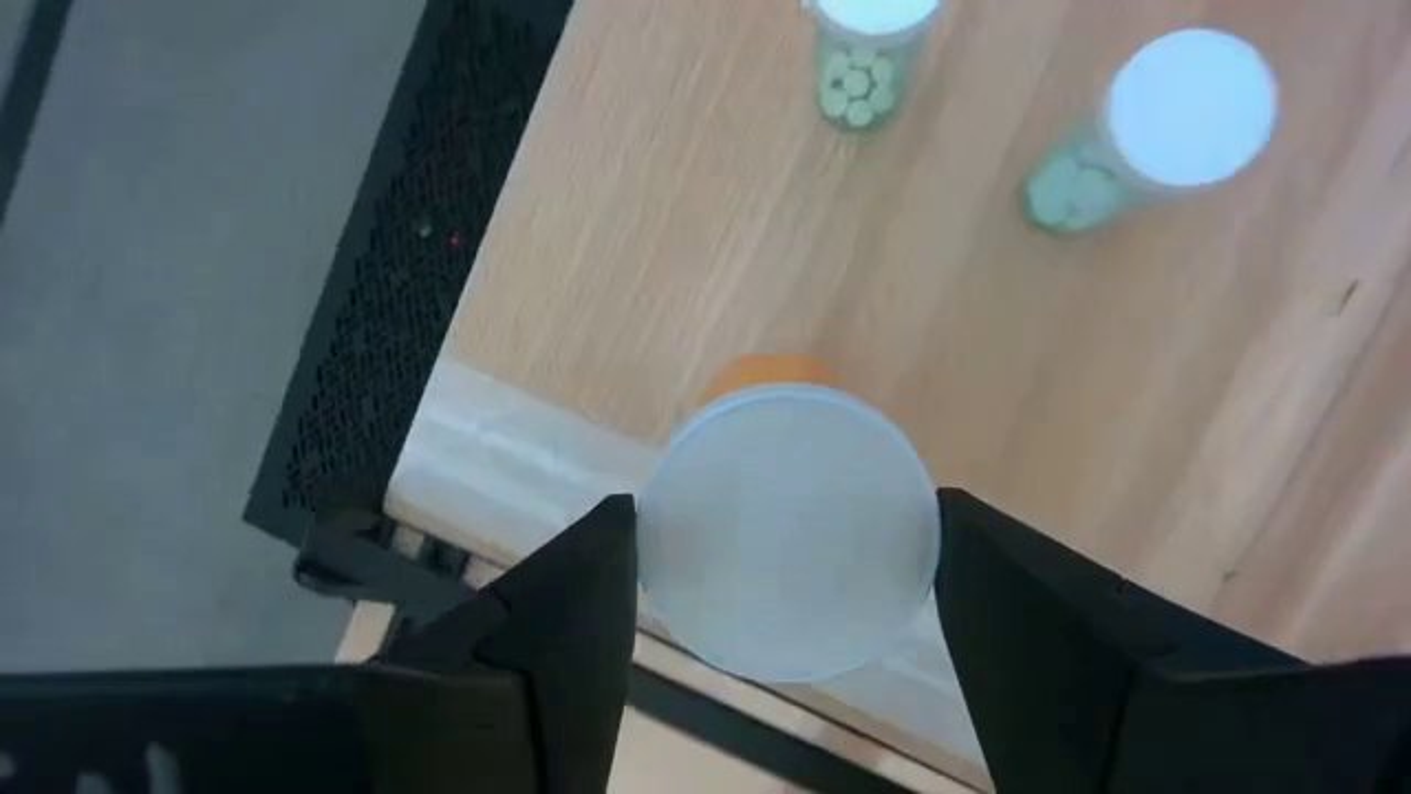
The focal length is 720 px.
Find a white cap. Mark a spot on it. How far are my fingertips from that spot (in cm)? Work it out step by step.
Where the fingertips would meet: pixel (779, 529), depth: about 11.0 cm
White cap: pixel (1193, 95), depth: about 11.9 cm
Ahead = object depth - fingertip depth = 11.9 - 11.0 = 0.9 cm
Right of the fingertips: about 7.1 cm
Down from the fingertips: about -7.1 cm
Distance = sqrt(ahead^2 + right^2 + down^2) = sqrt(0.9^2 + 7.1^2 + (-7.1)^2) = 10.1 cm
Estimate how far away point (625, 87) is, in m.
0.191
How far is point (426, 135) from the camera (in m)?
0.614
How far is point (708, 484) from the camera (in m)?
0.106
